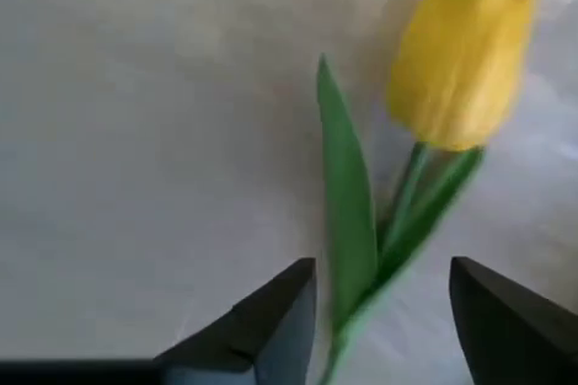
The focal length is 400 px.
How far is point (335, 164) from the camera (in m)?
0.143
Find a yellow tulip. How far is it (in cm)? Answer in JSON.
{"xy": [456, 68], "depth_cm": 10.5}
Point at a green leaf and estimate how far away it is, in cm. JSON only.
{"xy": [347, 188], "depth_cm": 14.7}
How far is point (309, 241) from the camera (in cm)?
16.0
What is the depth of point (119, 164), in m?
0.141
